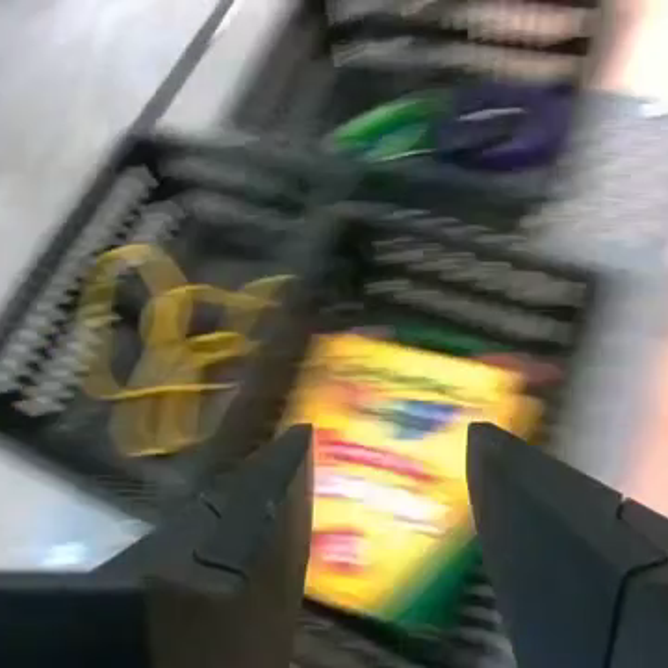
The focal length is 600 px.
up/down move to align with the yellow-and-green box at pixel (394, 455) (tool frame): down 0.055 m
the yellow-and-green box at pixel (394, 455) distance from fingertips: 0.105 m
